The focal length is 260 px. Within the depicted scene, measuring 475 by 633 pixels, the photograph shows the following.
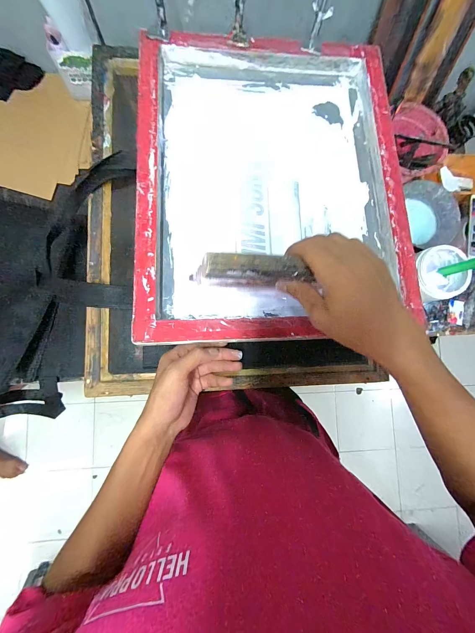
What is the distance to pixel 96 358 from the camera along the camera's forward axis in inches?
16.48

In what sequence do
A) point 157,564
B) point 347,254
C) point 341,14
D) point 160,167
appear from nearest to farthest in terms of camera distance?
point 157,564 → point 347,254 → point 160,167 → point 341,14

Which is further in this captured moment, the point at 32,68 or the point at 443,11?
the point at 32,68

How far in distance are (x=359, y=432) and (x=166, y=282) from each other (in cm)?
154.7

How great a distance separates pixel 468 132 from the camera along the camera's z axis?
0.62 metres

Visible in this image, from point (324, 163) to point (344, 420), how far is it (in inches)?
58.60

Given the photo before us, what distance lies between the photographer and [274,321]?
0.36 m

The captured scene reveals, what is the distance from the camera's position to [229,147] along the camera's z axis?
43.8 cm

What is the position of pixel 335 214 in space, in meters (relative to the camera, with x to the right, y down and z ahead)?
(0.161, -0.168, 0.433)

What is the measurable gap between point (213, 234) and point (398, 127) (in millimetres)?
480

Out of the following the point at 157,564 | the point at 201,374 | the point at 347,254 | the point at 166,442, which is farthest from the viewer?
the point at 201,374

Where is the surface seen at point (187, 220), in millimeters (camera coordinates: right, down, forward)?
(-78, -151, 412)

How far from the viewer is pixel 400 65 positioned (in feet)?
1.77

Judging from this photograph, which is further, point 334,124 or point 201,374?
point 334,124

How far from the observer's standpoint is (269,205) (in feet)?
1.39

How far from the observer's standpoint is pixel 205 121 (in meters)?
0.44

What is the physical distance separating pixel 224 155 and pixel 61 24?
14.84 inches

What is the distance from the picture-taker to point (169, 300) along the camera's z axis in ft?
1.26

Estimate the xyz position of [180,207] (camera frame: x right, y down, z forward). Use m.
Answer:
(-0.089, -0.171, 0.415)

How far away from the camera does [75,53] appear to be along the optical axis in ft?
1.68

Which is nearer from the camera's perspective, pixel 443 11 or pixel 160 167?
pixel 160 167

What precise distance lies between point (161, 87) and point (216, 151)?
0.14 meters

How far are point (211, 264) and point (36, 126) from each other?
685 millimetres
